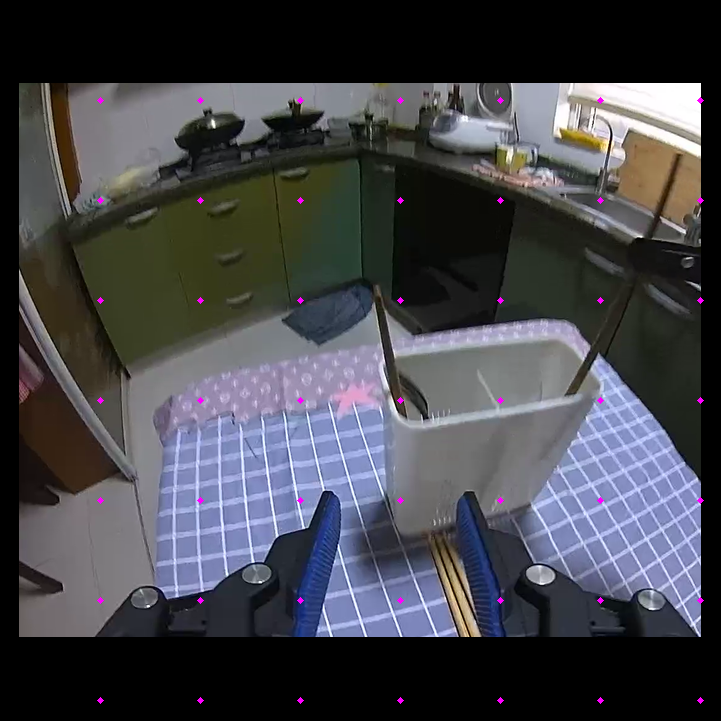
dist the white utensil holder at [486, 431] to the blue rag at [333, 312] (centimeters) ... 169.9
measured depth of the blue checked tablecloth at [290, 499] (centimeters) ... 33.7
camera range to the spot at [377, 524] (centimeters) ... 31.2
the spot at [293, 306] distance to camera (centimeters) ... 187.9
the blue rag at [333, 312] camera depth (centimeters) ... 187.2
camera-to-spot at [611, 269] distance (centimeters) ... 71.9
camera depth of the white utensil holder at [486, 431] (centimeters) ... 21.0
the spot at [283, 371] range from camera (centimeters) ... 47.4
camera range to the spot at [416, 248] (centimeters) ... 145.3
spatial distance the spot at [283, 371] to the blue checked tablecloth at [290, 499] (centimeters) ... 18.2
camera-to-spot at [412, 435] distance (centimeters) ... 20.2
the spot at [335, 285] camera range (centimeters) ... 193.3
